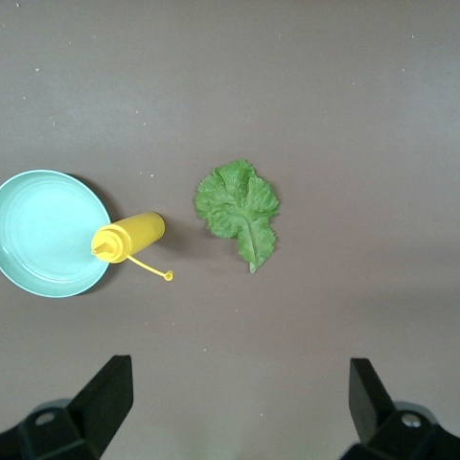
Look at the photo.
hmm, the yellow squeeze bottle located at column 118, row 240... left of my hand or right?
Left
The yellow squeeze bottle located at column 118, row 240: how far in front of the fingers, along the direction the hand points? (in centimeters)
About 27 centimeters
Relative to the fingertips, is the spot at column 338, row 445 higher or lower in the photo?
Lower
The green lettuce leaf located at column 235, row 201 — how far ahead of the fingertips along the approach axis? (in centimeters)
About 40 centimeters
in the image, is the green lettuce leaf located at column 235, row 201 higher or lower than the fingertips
Higher
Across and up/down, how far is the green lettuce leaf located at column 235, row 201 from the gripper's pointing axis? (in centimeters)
Left: 4 centimeters and up: 6 centimeters
